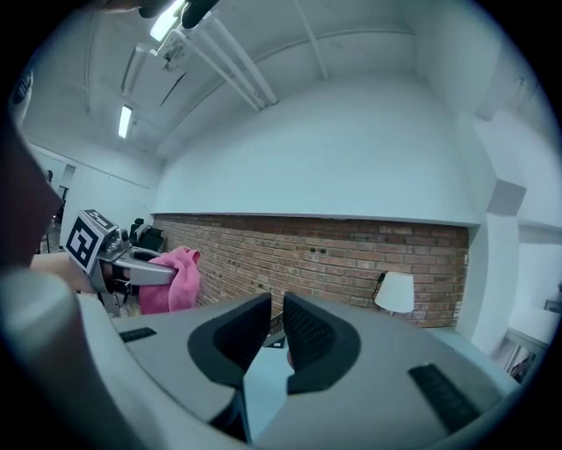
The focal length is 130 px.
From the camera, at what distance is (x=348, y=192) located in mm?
716

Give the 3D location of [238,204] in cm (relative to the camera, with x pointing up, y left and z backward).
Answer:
(16.9, 36.4, -109.5)

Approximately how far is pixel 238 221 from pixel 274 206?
48.9cm

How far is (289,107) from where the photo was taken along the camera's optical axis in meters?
1.075

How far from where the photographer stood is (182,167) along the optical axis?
6.586ft

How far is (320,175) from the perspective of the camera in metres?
0.813

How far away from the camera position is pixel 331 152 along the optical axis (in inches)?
31.62

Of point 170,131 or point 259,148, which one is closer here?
point 259,148

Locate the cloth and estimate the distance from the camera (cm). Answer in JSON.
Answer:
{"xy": [185, 286], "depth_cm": 16.3}

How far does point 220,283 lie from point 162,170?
12.992 feet

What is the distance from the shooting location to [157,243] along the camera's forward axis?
183.6 centimetres

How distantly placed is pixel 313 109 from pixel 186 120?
2.315 m

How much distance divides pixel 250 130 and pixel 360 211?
4.446 feet

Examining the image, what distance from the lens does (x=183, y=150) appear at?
2266 millimetres

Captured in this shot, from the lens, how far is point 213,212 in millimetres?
1237

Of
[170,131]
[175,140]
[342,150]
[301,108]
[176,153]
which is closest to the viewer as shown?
[342,150]

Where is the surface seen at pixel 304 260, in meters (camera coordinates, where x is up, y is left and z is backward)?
(-0.254, -0.162, -0.896)

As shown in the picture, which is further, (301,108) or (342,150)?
(301,108)
